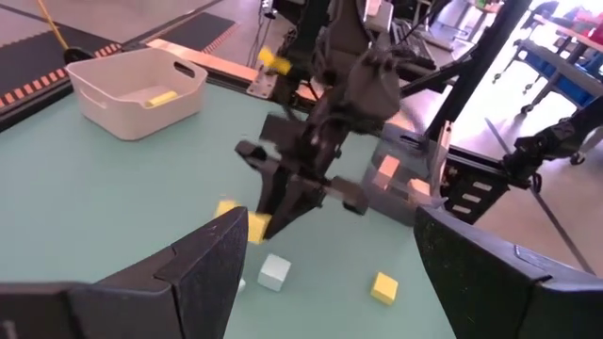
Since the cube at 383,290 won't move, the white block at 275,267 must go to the right in the image to meet it.
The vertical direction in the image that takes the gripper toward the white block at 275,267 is down.
